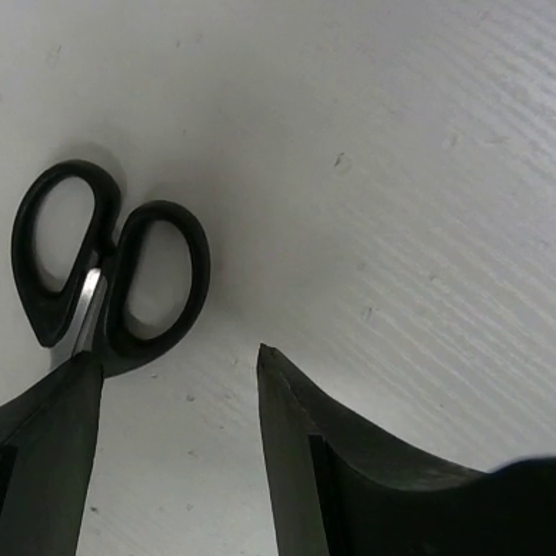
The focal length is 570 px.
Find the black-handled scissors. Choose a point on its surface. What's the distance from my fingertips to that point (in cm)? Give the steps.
Where the fingertips would meet: pixel (178, 361), depth ≈ 14.9 cm
Black-handled scissors: pixel (105, 263), depth ≈ 17.2 cm
Forward = object depth - fingertip depth = 17.2 - 14.9 = 2.3 cm
Right of the fingertips ≈ -2.3 cm
Down from the fingertips ≈ -2.7 cm
Distance = sqrt(forward^2 + right^2 + down^2) = sqrt(2.3^2 + (-2.3)^2 + (-2.7)^2) = 4.2 cm
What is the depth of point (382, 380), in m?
0.160
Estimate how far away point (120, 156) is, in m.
0.166
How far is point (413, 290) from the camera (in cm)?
15.0
